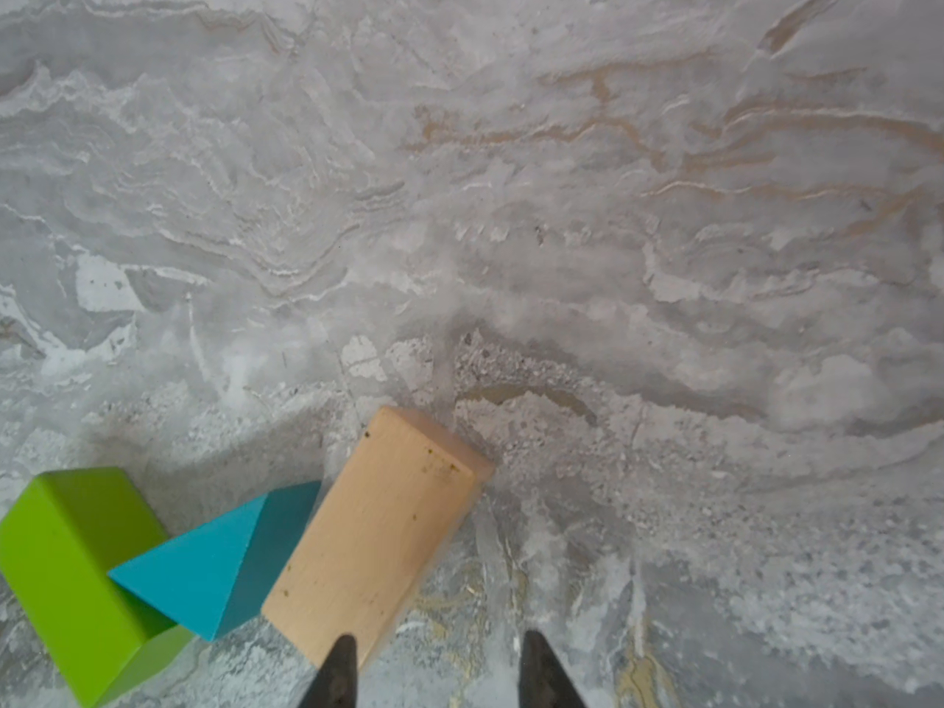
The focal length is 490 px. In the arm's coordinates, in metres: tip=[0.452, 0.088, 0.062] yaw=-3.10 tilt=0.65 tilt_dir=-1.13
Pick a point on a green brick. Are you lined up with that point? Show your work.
Green brick: pixel (86, 572)
Where the gripper would land if lowered vertically: (491, 597)
Gap right in the image ≈ -0.109 m
Gap up in the image ≈ 0.006 m
Image right, in the arm's axes = (cos(yaw), sin(yaw)) = (cos(-3.10), sin(-3.10)) = (-0.999, -0.042)
Image up, in the arm's axes = (-sin(yaw), cos(yaw)) = (0.042, -0.999)
Move = gap right × image right + gap up × image up = -0.109 × (-0.999, -0.042) + 0.006 × (0.042, -0.999) = (0.109, -0.001) m
New position = tip + move = (0.452, 0.088) + (0.109, -0.001) = (0.561, 0.087) m
Length of the move = √(0.109² + (-0.001)²) = 0.109 m
Lined up (within 0.02 m)? 0.109 ≥ 0.02, so no
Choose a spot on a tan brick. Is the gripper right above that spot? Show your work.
Tan brick: pixel (384, 535)
Where the gripper would land if lowered vertically: (491, 597)
Gap right in the image ≈ -0.020 m
Gap up in the image ≈ 0.020 m
Image right, in the arm's axes = (cos(yaw), sin(yaw)) = (cos(-3.10), sin(-3.10)) = (-0.999, -0.042)
Image up, in the arm's axes = (-sin(yaw), cos(yaw)) = (0.042, -0.999)
Move = gap right × image right + gap up × image up = -0.020 × (-0.999, -0.042) + 0.020 × (0.042, -0.999) = (0.021, -0.019) m
New position = tip + move = (0.452, 0.088) + (0.021, -0.019) = (0.473, 0.069) m
Length of the move = √(0.021² + (-0.019)²) = 0.028 m
Lined up (within 0.02 m)? 0.028 ≥ 0.02, so no
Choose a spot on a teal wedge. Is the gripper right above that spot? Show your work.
Teal wedge: pixel (216, 564)
Where the gripper would land if lowered vertically: (491, 597)
Gap right in the image ≈ -0.070 m
Gap up in the image ≈ 0.010 m
Image right, in the arm's axes = (cos(yaw), sin(yaw)) = (cos(-3.10), sin(-3.10)) = (-0.999, -0.042)
Image up, in the arm's axes = (-sin(yaw), cos(yaw)) = (0.042, -0.999)
Move = gap right × image right + gap up × image up = -0.070 × (-0.999, -0.042) + 0.010 × (0.042, -0.999) = (0.070, -0.007) m
New position = tip + move = (0.452, 0.088) + (0.070, -0.007) = (0.522, 0.081) m
Length of the move = √(0.070² + (-0.007)²) = 0.070 m
Lined up (within 0.02 m)? 0.070 ≥ 0.02, so no
